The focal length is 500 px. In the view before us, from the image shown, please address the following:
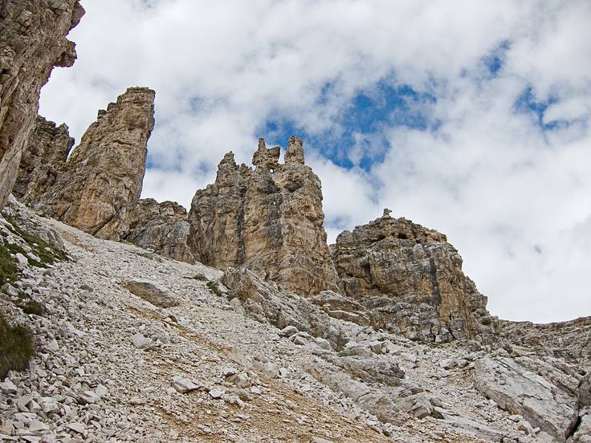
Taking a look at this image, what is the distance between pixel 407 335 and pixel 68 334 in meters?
43.9

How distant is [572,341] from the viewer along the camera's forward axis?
206 feet

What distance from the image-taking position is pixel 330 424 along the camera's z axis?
54.3ft

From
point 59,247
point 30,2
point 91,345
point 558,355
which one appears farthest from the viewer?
point 558,355

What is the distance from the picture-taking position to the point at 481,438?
19918 millimetres

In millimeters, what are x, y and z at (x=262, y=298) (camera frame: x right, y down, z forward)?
(-2143, 5053, 32778)

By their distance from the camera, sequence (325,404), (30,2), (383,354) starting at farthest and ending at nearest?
(383,354)
(325,404)
(30,2)

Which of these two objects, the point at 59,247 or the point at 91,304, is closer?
the point at 91,304

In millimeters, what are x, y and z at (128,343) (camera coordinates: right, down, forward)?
(-5713, 4199, 17053)

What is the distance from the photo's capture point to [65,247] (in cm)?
3060

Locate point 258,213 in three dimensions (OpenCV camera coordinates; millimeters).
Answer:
(-4859, -1093, 64742)

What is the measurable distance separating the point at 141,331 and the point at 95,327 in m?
1.89

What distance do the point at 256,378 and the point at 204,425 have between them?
192 inches

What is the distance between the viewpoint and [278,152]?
79.3 m

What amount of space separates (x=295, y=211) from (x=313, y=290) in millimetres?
11125

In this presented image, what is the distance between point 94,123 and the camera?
6977cm

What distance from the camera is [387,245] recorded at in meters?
71.4

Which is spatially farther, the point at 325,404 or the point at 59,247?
the point at 59,247

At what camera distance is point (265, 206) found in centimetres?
6493

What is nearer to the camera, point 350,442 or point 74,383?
point 74,383

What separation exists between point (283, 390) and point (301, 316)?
1528 centimetres

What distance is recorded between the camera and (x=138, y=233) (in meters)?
64.7

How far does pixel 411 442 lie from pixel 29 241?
63.4ft
